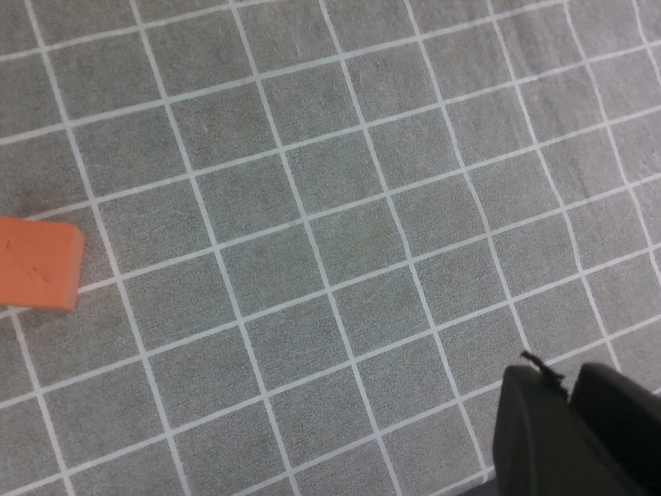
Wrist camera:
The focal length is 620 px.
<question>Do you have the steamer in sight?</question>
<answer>no</answer>
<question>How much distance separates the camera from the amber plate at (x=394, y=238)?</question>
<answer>This photo doesn't show any amber plate.</answer>
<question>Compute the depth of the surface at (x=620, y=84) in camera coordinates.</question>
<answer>0.401 meters.</answer>
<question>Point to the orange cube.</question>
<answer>(x=28, y=264)</answer>
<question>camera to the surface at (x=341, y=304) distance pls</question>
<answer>0.332 meters, roughly.</answer>
